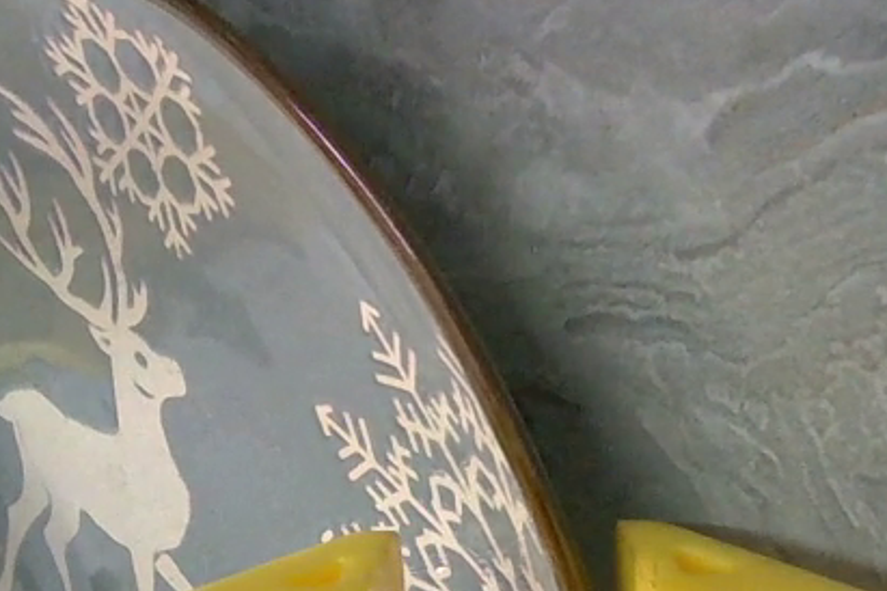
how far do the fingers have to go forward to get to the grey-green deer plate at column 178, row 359 0.056 m
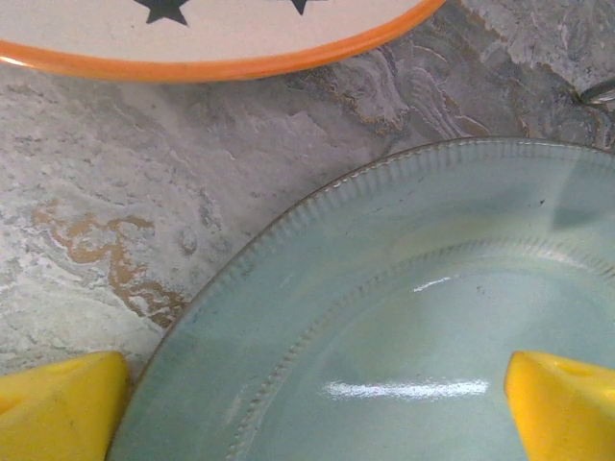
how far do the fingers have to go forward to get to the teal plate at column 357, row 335 0.019 m
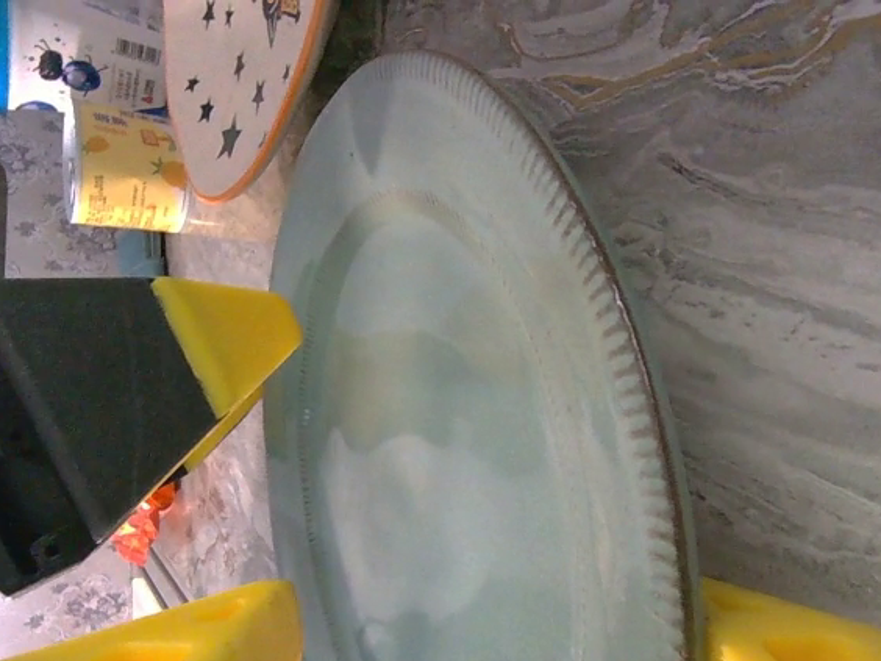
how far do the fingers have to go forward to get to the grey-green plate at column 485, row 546 0.059 m
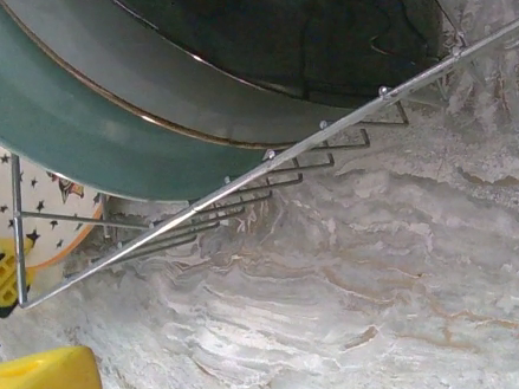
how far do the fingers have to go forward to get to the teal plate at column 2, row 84 0.119 m
